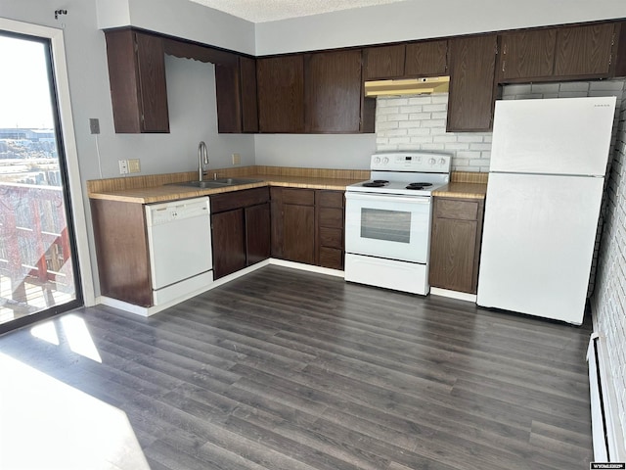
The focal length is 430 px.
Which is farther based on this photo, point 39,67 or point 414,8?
point 414,8

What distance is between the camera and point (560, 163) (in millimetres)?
2996

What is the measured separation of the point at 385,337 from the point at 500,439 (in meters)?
1.11

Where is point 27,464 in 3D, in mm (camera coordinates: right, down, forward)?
(-1246, 1002, 1858)

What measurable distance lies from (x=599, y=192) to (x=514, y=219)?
1.85ft

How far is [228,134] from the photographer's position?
4.75m

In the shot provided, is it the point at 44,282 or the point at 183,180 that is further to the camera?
the point at 183,180

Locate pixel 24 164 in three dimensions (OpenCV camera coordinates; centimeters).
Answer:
(-207, -51, 306)

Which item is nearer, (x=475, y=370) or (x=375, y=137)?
(x=475, y=370)

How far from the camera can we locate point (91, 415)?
217cm

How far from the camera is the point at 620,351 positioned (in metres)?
1.89

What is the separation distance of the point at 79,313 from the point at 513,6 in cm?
419

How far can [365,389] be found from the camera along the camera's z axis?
2395 mm

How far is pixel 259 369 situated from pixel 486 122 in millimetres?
2686

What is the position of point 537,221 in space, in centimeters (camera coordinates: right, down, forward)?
(166, -10, 314)

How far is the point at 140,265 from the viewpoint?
3318mm

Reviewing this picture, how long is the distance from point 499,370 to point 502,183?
1.40 metres

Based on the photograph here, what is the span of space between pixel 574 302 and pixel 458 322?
0.84 meters

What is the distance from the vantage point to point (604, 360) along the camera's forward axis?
2.20 meters

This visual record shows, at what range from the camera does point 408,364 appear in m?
2.65

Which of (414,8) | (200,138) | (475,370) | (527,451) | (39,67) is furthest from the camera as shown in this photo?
(200,138)

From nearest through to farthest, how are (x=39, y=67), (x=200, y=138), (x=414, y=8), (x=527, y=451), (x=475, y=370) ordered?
1. (x=527, y=451)
2. (x=475, y=370)
3. (x=39, y=67)
4. (x=414, y=8)
5. (x=200, y=138)

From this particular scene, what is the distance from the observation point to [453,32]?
3.58 meters
